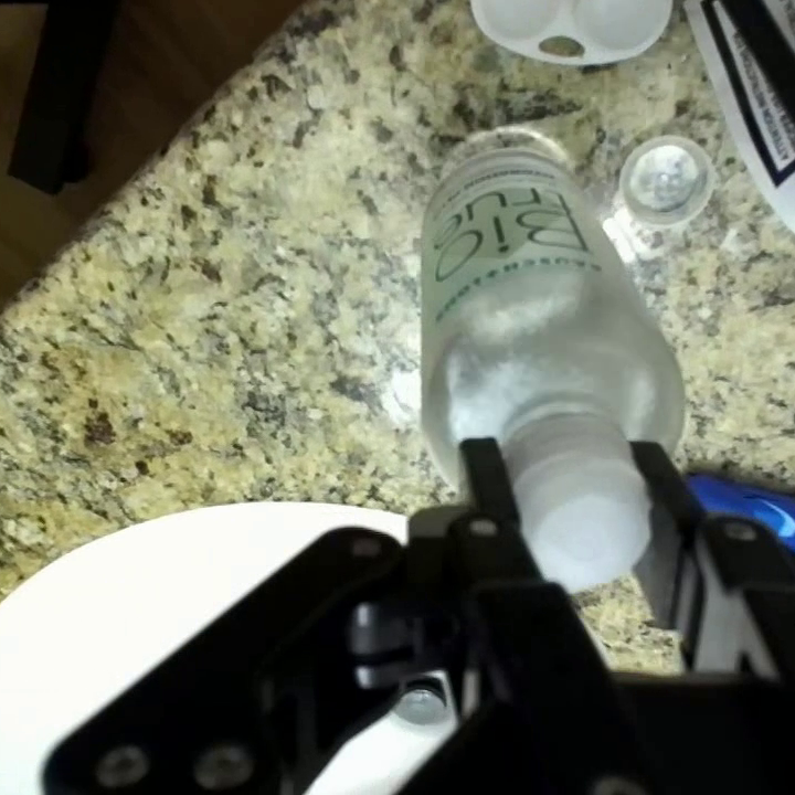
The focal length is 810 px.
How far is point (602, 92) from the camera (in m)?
0.274
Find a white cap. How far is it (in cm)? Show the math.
Location: (580, 487)
Edge pixels: (553, 416), (607, 581)
Size in pixels = sqrt((607 - 553)**2 + (581 - 416)**2) = 174 px
Real size ~ 3.3 cm
Distance = focal length * real size / size in pixels = 810 * 3.3 / 174 = 15.4 cm
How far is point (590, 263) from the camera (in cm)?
19.0
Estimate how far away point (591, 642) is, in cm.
9.3
